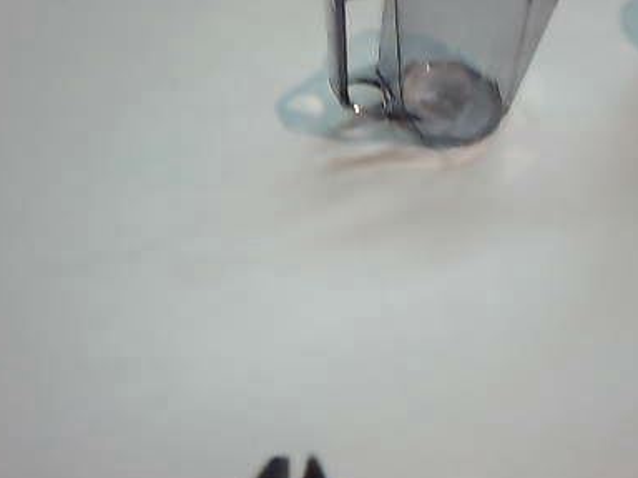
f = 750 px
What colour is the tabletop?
White or pale grey
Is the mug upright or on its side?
Upright
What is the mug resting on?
Table
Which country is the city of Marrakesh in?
Marrakesh is in Morocco.
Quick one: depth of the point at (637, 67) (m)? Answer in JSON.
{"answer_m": 0.408}
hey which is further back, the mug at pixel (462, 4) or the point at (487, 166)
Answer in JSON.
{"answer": "point at (487, 166)"}
